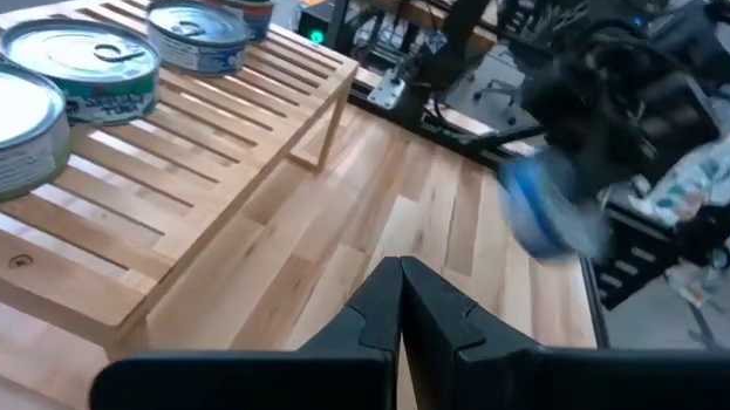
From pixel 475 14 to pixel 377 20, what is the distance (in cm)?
229.2

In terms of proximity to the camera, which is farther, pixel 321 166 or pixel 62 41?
pixel 321 166

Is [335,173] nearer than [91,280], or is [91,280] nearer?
[91,280]

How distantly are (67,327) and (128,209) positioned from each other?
0.218 ft

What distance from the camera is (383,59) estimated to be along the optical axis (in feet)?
8.89

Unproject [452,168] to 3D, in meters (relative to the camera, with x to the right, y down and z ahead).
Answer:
(0.162, -0.068, 0.699)

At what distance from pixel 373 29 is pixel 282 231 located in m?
2.54

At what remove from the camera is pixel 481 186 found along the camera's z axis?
68.2 cm

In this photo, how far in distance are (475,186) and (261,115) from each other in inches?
17.86

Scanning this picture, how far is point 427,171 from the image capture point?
661 millimetres

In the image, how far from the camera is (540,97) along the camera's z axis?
0.35 m

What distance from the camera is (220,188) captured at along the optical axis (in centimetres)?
24.9

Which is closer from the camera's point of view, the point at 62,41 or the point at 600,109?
the point at 62,41

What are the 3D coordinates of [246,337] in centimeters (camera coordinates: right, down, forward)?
(-11.1, 12.5, 35.5)

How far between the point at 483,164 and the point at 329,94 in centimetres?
44.6

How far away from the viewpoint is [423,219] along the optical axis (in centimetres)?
56.3

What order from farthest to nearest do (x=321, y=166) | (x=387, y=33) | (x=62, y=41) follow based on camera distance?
1. (x=387, y=33)
2. (x=321, y=166)
3. (x=62, y=41)

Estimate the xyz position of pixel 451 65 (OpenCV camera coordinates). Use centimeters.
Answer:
(15.0, -24.3, 65.8)

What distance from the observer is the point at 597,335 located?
0.50 meters

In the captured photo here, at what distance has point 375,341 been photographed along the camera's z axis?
0.06 m

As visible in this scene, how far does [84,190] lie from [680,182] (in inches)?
143.56

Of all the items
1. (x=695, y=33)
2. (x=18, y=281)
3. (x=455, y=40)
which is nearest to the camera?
(x=18, y=281)

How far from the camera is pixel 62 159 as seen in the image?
0.22 meters
